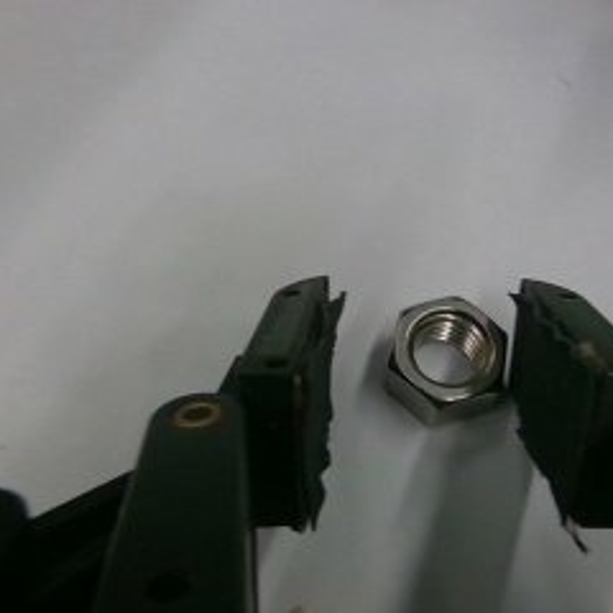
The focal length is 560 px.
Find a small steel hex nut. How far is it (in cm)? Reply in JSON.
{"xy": [445, 320], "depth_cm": 10.7}
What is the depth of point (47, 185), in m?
0.131
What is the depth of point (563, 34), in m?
0.168
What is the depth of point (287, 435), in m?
0.072
